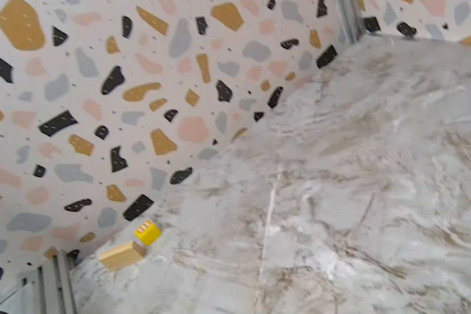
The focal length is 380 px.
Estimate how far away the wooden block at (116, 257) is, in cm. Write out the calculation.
Real span ≈ 7.0 cm
Endpoints: (101, 263), (144, 247)
Span in the image = √((144 − 101)² + (263 − 247)²) = 46 px
Depth = focal length × real span / span in the image = 380 × 7.0 / 46 = 57.8 cm
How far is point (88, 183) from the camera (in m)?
0.670
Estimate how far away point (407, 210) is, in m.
0.436
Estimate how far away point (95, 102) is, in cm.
63.2
